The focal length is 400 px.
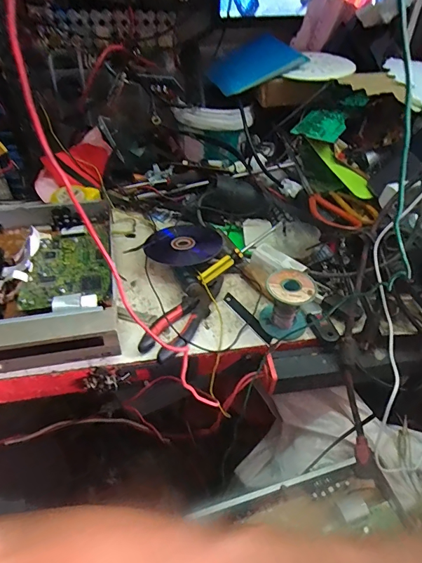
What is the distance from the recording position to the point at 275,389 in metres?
0.498

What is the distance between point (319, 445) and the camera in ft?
1.693

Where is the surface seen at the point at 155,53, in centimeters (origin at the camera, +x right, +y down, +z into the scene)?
(-10.1, -41.3, 72.1)

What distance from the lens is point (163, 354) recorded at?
463 millimetres

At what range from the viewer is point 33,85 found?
0.717m

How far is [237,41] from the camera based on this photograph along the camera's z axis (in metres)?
0.715

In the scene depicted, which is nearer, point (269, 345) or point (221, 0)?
point (269, 345)

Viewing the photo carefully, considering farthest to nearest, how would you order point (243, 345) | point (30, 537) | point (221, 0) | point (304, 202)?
1. point (221, 0)
2. point (304, 202)
3. point (243, 345)
4. point (30, 537)

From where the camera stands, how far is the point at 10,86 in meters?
0.615

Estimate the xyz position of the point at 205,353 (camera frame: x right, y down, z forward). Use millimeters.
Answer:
(-7, 88, 488)

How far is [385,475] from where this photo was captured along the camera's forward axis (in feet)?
1.621

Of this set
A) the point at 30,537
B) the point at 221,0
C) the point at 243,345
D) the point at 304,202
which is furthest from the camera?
the point at 221,0

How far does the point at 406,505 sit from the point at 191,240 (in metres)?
0.441

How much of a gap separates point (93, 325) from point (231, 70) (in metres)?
0.526

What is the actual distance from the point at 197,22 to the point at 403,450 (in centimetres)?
75.9

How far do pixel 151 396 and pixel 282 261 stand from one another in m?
0.356

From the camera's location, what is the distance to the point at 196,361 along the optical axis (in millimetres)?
493

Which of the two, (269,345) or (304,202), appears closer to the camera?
(269,345)

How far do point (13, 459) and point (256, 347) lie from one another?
2.074ft

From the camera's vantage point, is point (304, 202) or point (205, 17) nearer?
point (304, 202)

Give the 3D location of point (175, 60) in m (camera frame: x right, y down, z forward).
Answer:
(-0.064, -0.400, 0.721)

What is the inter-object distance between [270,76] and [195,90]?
0.486ft

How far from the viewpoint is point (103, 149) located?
0.739 metres
